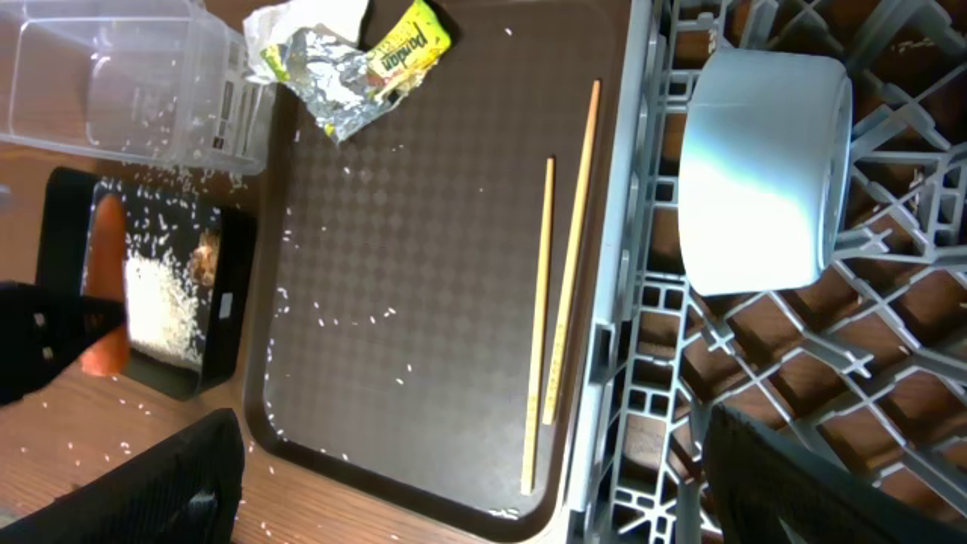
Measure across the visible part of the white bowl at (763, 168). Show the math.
Real size ≈ 10.2 cm
Edge pixels: (751, 292), (775, 51)
Apparent size = √((775 - 751)² + (292 - 51)²) = 242 px
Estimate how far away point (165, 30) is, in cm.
47.6
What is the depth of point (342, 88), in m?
0.400
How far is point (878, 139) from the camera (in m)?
0.235
